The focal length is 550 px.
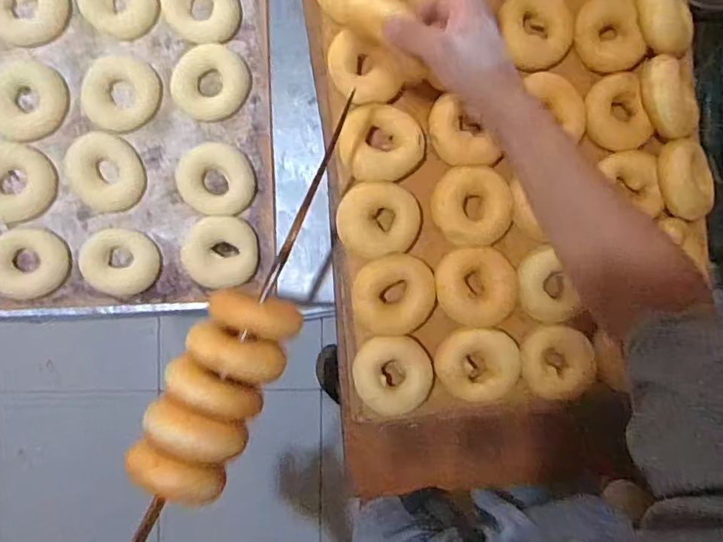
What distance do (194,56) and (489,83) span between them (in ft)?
1.199

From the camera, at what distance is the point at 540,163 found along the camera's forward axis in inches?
17.48

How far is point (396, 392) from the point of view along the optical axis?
23.36 inches

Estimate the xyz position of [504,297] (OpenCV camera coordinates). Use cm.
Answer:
(15.8, 3.0, 61.2)

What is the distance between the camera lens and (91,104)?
0.628 metres

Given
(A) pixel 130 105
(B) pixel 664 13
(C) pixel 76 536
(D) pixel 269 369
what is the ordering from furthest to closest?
(C) pixel 76 536, (A) pixel 130 105, (B) pixel 664 13, (D) pixel 269 369

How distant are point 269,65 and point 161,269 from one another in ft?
0.893

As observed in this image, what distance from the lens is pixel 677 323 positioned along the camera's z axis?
404 mm

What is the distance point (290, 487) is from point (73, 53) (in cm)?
114.1

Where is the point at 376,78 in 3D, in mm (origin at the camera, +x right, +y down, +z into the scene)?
(16, -202, 582)

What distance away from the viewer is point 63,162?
25.02 inches

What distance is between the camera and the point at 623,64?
0.618 meters

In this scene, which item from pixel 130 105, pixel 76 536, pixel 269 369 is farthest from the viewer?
pixel 76 536

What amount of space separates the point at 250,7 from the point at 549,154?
41.4cm

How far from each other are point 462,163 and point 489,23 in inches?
7.10

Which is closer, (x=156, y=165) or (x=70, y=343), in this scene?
(x=156, y=165)

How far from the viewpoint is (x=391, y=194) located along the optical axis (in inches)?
23.59

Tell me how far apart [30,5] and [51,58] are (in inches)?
2.37

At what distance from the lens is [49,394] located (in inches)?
54.58

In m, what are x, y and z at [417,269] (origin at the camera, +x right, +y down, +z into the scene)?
(0.061, -0.001, 0.603)

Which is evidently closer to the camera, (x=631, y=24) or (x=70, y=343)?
(x=631, y=24)

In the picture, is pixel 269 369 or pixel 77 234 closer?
pixel 269 369

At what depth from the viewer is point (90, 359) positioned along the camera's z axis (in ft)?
4.669
